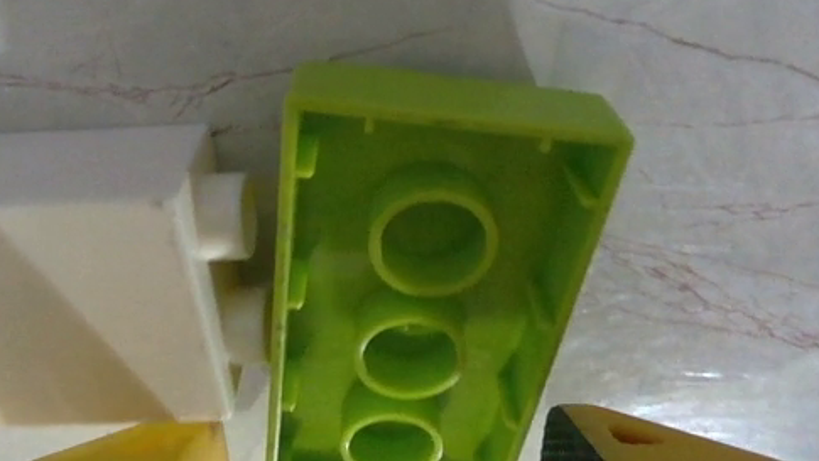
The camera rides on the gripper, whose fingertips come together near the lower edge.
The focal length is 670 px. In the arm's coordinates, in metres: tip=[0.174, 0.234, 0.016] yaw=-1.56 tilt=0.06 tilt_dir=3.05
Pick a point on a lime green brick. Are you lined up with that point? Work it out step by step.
Lime green brick: at (444, 203)
Where the gripper would land: (386, 443)
Error right in the image ≈ 0.006 m
Error up in the image ≈ 0.042 m
Image right, in the arm's axes = (cos(yaw), sin(yaw)) = (cos(-1.56), sin(-1.56)) = (0.011, -1.000)
Image up, in the arm's axes = (-sin(yaw), cos(yaw)) = (1.000, 0.011)
Move = error right × image right + error up × image up = 0.006 × (0.011, -1.000) + 0.042 × (1.000, 0.011) = (0.042, -0.006) m
New position = tip + move = (0.174, 0.234) + (0.042, -0.006) = (0.216, 0.228) m
Distance to move = √(0.042² + (-0.006)²) = 0.042 m
Lined up (within 0.02 m)? 0.042 ≥ 0.02, so no
